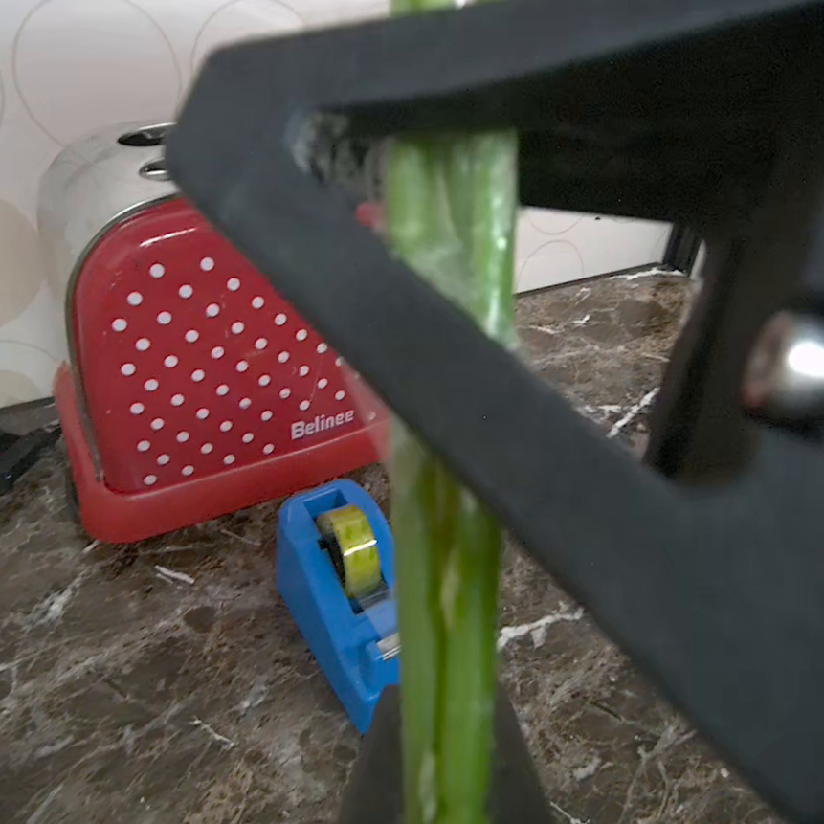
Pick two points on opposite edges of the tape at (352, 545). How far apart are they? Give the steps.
True size ≈ 4.5 cm
Edges: (335, 509), (373, 592)
Size in pixels = sqrt((373 - 335)^2 + (592 - 509)^2) = 91 px
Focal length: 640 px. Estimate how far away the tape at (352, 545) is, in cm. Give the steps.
Depth = focal length * true size / size in pixels = 640 * 4.5 / 91 = 31.6 cm
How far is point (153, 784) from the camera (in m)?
0.287
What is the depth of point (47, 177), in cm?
39.6
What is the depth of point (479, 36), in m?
0.059
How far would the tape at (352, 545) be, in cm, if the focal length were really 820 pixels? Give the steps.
Depth = focal length * true size / size in pixels = 820 * 4.5 / 91 = 40.5 cm
